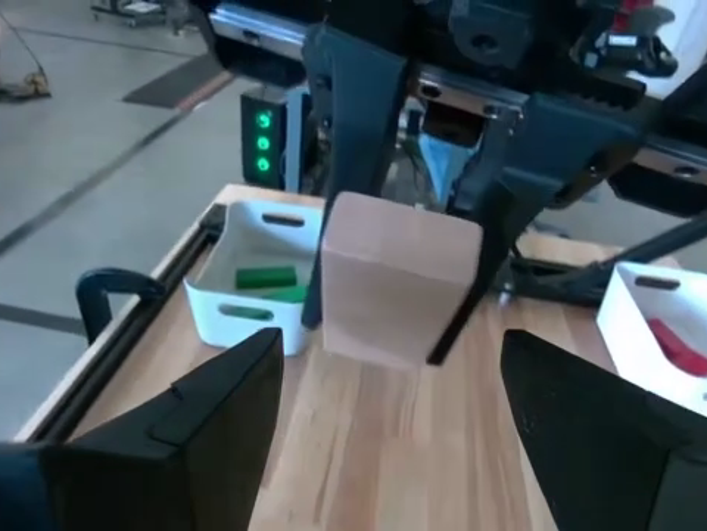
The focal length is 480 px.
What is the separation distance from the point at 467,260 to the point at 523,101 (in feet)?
0.246

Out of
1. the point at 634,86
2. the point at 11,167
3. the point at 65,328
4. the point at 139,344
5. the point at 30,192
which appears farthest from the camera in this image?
the point at 11,167

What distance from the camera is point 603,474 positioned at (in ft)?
0.229

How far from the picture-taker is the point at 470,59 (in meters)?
0.139

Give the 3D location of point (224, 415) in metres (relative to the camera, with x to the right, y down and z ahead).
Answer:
(-0.019, 0.022, 0.071)

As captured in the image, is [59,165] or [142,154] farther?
[142,154]

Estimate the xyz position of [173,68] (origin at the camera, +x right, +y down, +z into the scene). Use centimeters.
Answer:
(-168.0, -183.2, 445.5)

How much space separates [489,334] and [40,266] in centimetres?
203.8

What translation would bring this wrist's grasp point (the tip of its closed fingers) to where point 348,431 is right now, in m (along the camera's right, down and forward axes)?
(-0.016, 0.139, 0.347)

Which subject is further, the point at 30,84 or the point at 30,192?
the point at 30,84

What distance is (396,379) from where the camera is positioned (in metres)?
0.517

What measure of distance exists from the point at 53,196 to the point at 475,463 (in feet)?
8.769

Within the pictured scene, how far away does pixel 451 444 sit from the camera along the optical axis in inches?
17.98

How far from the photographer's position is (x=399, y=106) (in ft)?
0.437

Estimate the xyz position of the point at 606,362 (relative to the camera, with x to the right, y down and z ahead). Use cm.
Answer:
(30.6, 11.7, 57.1)

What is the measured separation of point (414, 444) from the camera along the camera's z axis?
45.3cm

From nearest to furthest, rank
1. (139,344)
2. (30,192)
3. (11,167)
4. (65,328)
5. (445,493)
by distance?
(445,493), (139,344), (65,328), (30,192), (11,167)

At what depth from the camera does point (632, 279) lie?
23.77 inches

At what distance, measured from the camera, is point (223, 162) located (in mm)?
2991

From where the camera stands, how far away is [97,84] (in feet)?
12.789

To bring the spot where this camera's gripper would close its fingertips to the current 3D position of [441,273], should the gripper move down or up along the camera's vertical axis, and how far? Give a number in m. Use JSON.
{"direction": "up", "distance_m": 0.019}

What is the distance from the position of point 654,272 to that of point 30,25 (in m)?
6.198

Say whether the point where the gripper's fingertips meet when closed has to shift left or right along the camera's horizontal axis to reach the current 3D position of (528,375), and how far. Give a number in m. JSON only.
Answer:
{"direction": "right", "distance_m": 0.023}

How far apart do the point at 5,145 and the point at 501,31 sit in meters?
3.533

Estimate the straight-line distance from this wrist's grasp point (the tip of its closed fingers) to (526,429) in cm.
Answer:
3.1

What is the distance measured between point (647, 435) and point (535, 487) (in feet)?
1.402

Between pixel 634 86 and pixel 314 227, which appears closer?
pixel 634 86
